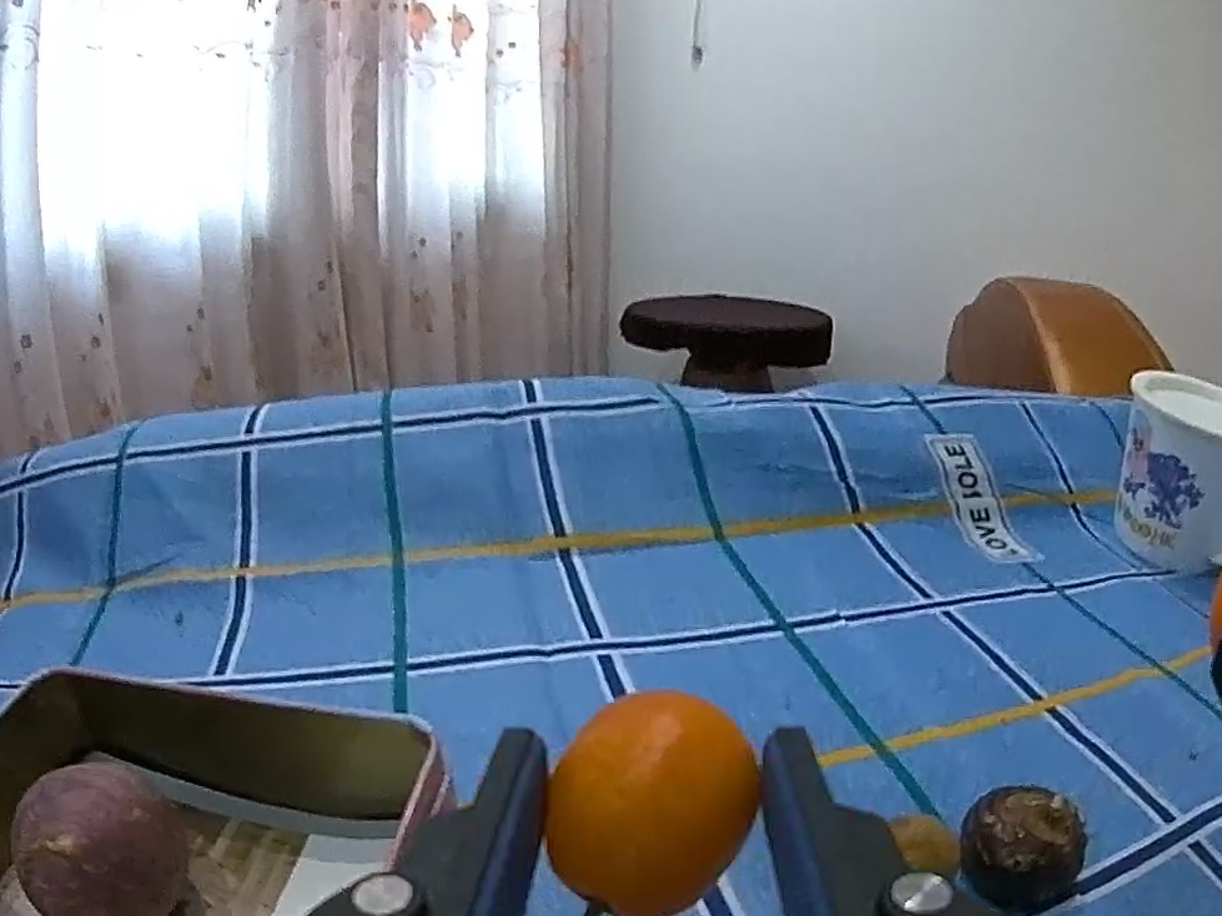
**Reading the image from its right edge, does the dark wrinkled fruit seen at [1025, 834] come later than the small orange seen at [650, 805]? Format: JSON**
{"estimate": "no"}

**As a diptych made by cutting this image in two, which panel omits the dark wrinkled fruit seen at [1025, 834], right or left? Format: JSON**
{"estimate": "left"}

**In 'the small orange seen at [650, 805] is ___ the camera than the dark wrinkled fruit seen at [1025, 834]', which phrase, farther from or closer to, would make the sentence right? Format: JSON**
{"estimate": "closer to"}

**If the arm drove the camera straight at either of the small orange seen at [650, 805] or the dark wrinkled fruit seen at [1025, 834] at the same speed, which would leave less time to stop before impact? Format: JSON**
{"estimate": "the small orange"}

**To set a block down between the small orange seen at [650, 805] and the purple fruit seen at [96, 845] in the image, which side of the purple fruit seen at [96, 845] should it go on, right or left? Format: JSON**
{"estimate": "right"}

